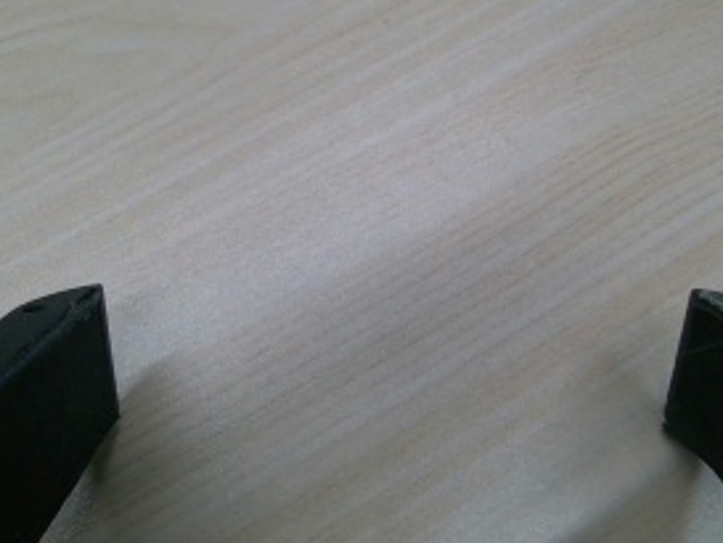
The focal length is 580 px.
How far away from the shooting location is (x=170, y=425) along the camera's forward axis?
0.313 feet

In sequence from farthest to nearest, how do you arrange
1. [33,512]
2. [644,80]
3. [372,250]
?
1. [644,80]
2. [372,250]
3. [33,512]

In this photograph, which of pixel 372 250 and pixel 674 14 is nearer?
pixel 372 250

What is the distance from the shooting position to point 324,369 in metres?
0.101

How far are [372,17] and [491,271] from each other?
7.3 cm

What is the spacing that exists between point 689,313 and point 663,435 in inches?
1.05

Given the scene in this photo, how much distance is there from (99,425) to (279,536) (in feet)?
0.107

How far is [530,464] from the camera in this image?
95mm

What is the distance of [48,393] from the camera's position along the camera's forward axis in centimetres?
6.8

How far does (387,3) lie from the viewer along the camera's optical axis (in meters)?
0.144

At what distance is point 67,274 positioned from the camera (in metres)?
0.108

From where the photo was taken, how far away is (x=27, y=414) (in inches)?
2.53

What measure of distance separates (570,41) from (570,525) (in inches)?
4.24

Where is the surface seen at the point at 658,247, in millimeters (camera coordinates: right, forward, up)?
(58, 114, 5)

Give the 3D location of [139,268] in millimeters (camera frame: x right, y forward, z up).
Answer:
(-43, 109, 0)

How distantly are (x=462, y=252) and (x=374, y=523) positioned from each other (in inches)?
2.03

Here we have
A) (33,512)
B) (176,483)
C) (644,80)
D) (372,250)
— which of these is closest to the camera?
(33,512)

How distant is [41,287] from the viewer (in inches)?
4.18

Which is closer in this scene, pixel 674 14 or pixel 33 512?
pixel 33 512

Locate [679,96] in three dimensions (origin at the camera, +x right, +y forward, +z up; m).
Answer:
(0.071, 0.132, 0.039)

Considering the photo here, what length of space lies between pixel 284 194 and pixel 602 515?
81 millimetres

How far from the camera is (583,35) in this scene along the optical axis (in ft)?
0.460

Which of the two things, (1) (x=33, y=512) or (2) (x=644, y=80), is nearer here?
(1) (x=33, y=512)
